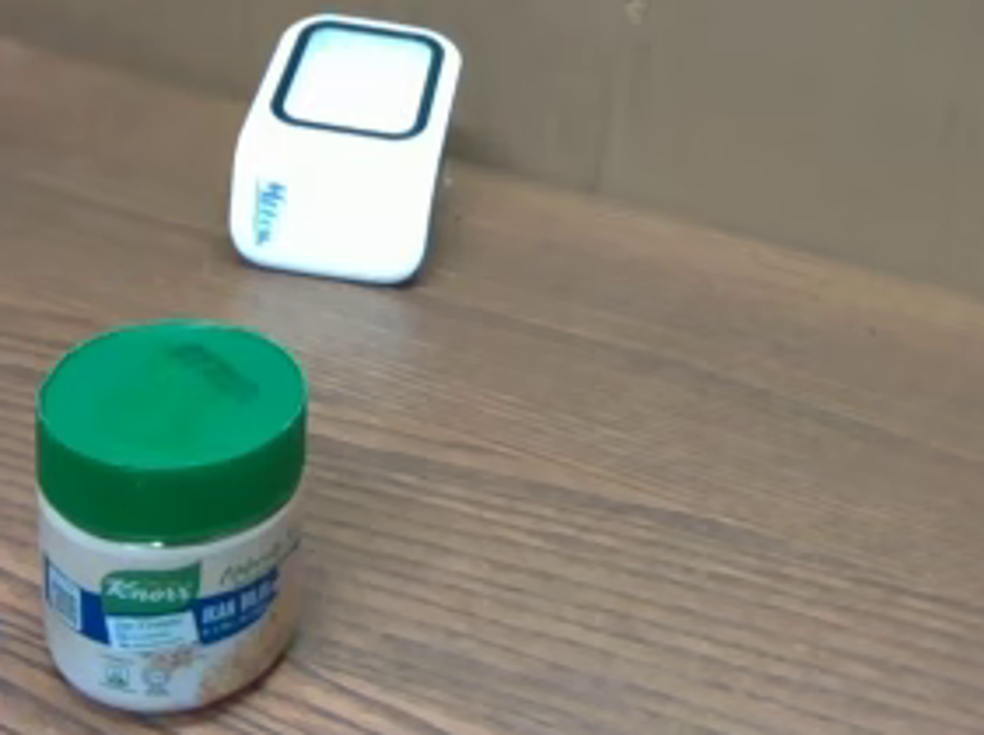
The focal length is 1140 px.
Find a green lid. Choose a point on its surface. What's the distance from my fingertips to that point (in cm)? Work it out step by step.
Where the fingertips would meet: at (582, 646), depth ~ 9.5 cm
Green lid: at (169, 425), depth ~ 26.9 cm
Forward = object depth - fingertip depth = 26.9 - 9.5 = 17.4 cm
Right of the fingertips ~ -9.8 cm
Down from the fingertips ~ 1.2 cm
Distance = sqrt(forward**2 + right**2 + down**2) = sqrt(17.4**2 + (-9.8)**2 + 1.2**2) = 20.0 cm
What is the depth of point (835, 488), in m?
0.44
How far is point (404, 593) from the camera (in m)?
0.35
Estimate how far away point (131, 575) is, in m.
0.27
